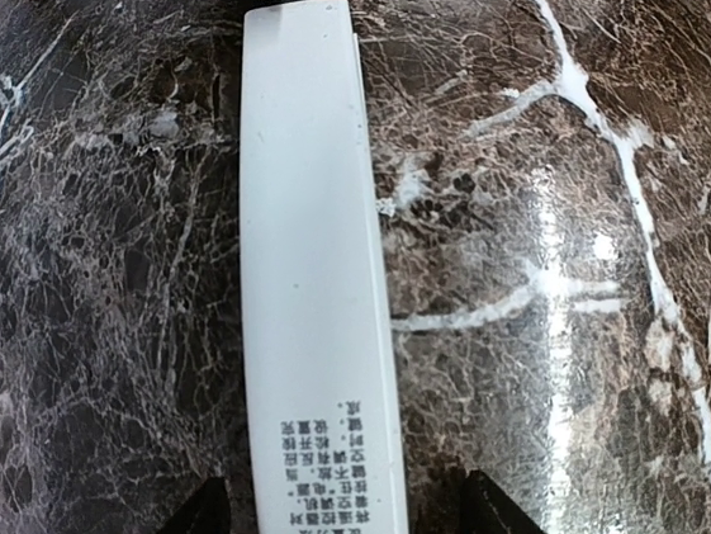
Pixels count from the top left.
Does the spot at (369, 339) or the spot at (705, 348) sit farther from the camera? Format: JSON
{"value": "spot at (705, 348)"}

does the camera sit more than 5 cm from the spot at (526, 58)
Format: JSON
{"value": true}

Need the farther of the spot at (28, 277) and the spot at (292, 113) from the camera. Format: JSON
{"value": "spot at (28, 277)"}

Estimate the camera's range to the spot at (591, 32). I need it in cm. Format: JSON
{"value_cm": 12.5}

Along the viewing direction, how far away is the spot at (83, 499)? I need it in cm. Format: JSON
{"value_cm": 10.0}

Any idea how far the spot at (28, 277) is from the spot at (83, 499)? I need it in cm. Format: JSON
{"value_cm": 7.4}

